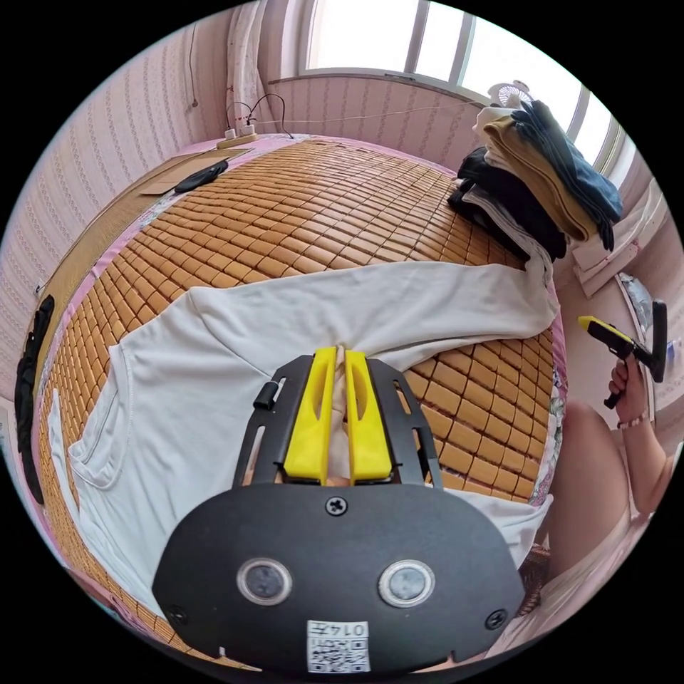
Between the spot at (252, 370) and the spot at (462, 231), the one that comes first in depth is the spot at (252, 370).
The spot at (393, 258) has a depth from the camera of 0.228 m.
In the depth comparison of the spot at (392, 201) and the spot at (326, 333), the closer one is the spot at (326, 333).
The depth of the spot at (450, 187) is 0.373 m.
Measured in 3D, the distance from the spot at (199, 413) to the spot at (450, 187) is 0.657 m.
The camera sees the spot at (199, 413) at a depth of 0.138 m.
